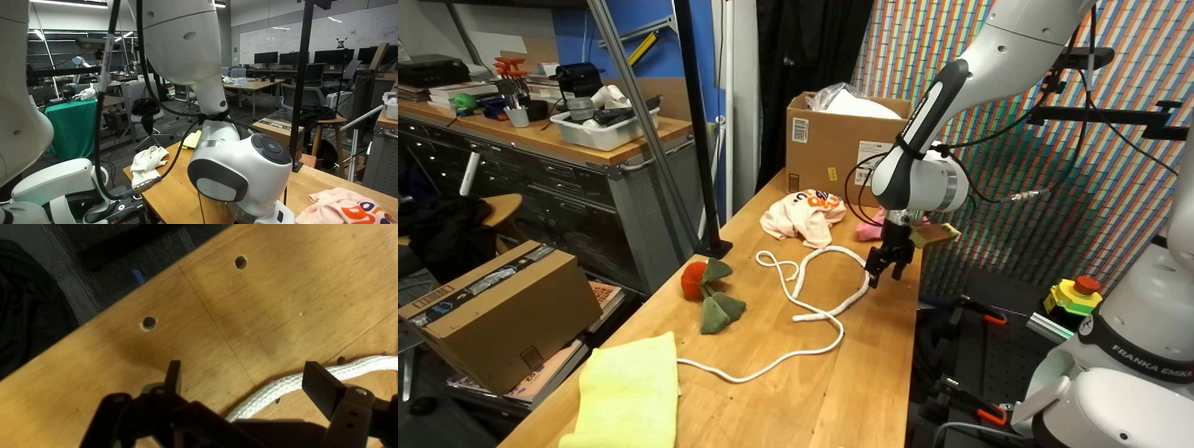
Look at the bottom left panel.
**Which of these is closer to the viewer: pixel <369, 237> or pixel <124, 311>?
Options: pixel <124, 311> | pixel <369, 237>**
pixel <124, 311>

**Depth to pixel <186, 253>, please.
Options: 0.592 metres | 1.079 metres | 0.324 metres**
1.079 metres

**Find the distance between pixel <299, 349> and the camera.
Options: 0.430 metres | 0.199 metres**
0.199 metres

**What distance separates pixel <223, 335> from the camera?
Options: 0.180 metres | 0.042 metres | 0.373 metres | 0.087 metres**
0.180 metres

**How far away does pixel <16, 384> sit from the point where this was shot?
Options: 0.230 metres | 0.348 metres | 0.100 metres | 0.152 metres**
0.152 metres

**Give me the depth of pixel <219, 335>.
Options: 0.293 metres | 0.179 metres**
0.179 metres

